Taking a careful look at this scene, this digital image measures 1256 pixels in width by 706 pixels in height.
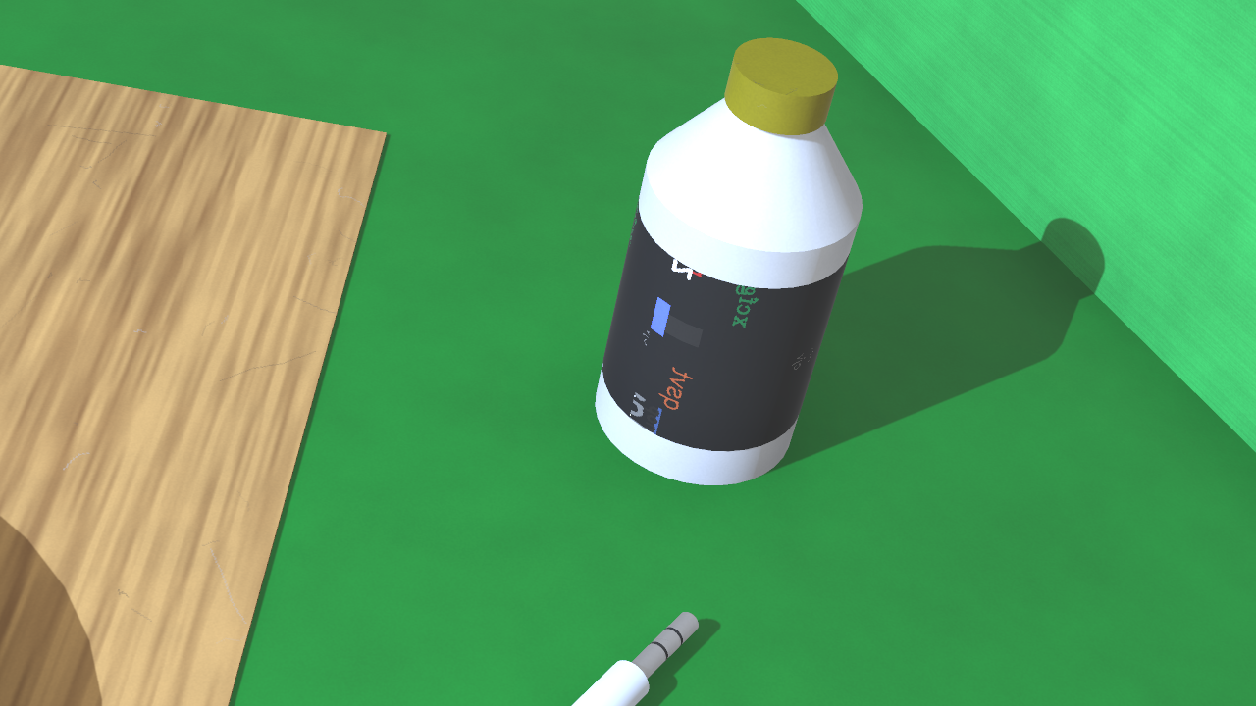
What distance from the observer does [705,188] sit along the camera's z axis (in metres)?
0.544

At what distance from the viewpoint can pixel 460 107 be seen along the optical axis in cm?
73.8

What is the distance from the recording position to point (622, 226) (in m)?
0.697

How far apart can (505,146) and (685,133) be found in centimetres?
17.8

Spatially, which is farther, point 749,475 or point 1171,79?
point 1171,79

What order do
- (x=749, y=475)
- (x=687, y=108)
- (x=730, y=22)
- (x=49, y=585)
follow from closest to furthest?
(x=49, y=585) → (x=749, y=475) → (x=687, y=108) → (x=730, y=22)

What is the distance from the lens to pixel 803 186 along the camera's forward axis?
0.543 metres

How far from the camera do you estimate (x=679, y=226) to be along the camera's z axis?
21.54 inches

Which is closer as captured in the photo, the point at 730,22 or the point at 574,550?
the point at 574,550

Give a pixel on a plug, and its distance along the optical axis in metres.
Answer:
(636, 673), 0.522 metres

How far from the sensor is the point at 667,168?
1.817 ft

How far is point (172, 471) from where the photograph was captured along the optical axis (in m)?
0.563

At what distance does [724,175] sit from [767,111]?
0.022 meters

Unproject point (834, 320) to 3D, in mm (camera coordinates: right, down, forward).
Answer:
(73, -12, 677)

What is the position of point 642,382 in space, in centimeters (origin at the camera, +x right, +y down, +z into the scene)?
(0.4, 0.9, 58.5)

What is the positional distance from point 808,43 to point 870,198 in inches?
4.36

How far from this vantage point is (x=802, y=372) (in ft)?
1.922

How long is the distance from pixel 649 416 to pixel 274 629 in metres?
0.134
